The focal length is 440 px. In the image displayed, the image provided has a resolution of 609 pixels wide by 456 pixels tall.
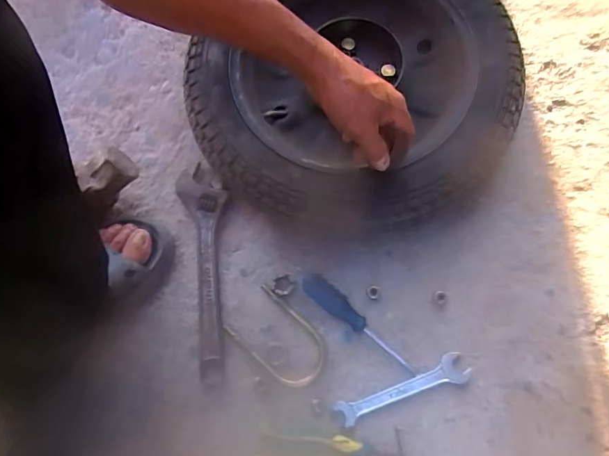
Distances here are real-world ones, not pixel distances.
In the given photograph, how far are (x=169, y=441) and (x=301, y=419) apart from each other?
165 mm

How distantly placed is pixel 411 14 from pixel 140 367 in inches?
23.97

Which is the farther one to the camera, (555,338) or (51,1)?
(51,1)

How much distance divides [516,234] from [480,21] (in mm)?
289

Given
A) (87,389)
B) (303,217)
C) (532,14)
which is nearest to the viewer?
(303,217)

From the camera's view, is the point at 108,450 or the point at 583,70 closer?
the point at 108,450

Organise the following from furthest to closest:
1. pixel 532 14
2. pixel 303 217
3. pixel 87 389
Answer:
pixel 532 14 → pixel 87 389 → pixel 303 217

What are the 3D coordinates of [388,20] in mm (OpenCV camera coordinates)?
(123, -301, 631)

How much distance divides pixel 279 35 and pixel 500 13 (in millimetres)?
354

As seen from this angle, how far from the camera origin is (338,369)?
550mm

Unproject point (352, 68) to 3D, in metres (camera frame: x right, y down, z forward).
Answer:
(0.048, -0.157, 0.430)

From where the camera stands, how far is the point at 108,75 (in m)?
0.69

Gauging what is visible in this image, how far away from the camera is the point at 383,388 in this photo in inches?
21.00

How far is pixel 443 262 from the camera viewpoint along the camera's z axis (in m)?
0.56

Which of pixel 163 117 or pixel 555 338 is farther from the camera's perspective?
pixel 163 117

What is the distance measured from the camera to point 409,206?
514 mm

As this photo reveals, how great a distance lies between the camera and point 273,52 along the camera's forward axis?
41.0 cm

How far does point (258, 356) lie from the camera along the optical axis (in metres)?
0.56

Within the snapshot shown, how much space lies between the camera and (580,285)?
1.818ft

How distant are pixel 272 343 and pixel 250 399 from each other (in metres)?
0.07

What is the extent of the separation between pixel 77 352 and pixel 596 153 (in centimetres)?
75.7

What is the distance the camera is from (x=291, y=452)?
1.716 ft

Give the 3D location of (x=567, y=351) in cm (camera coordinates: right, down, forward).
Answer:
(33.3, 15.6, 53.5)
